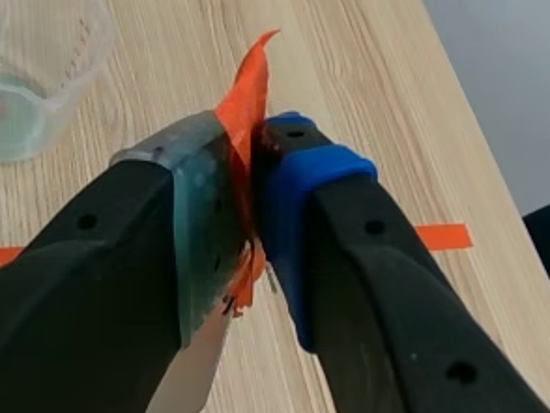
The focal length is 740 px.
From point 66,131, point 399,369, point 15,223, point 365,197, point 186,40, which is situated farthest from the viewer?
point 186,40

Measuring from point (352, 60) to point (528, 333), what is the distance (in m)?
0.254

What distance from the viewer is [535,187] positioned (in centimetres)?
125.2

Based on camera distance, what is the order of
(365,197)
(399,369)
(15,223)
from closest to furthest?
(399,369) < (365,197) < (15,223)

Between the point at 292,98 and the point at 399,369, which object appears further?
the point at 292,98

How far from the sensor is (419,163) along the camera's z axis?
0.575 metres

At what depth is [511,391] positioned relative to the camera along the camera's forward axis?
6.5 centimetres

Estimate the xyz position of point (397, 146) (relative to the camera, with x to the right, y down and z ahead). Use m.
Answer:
(0.097, -0.048, 0.573)

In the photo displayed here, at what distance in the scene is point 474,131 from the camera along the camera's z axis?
0.624 meters

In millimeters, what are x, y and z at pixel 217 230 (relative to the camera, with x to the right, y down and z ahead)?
(-9, 4, 119)

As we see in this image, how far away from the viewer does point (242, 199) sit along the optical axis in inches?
4.83

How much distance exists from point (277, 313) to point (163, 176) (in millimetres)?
363

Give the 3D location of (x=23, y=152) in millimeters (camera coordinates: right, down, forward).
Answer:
(-140, -31, 416)

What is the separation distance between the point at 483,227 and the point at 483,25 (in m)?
0.577

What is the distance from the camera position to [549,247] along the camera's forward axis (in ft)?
1.994

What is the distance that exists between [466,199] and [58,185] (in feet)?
1.022

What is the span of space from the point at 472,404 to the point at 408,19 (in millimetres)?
640

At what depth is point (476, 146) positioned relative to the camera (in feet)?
2.014

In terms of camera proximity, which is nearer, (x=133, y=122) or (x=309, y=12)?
(x=133, y=122)

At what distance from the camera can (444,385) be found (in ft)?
0.217

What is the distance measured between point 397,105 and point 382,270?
532 mm

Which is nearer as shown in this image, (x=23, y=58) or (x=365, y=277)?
(x=365, y=277)

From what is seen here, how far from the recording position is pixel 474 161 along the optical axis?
1.981 ft
